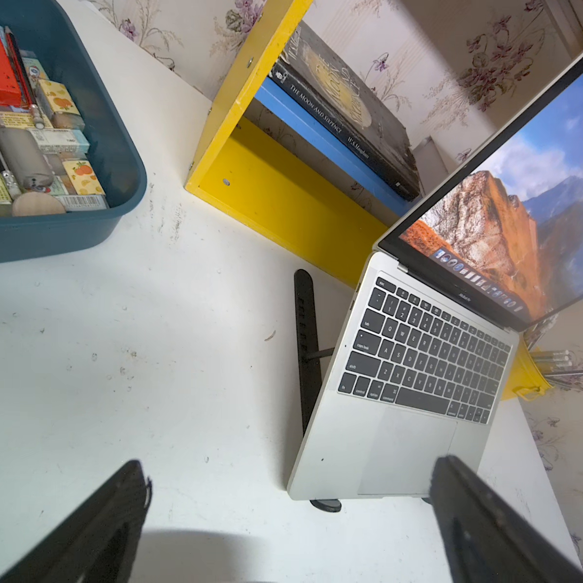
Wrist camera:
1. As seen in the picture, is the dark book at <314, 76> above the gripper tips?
Yes
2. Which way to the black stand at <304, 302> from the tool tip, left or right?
right
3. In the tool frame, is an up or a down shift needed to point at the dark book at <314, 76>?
up
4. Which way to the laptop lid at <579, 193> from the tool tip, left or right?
right
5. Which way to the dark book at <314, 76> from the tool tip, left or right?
right
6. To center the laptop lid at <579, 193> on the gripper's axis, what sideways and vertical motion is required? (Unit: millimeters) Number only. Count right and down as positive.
[225, -34]
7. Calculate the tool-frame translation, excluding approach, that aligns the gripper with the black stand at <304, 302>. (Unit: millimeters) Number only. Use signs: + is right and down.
[14, 113]
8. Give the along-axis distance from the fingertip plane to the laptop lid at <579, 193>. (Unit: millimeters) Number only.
198
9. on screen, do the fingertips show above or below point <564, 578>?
Above
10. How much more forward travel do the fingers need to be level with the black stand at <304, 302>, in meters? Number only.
0.298
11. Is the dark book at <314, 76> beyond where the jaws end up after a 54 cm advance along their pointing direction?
No
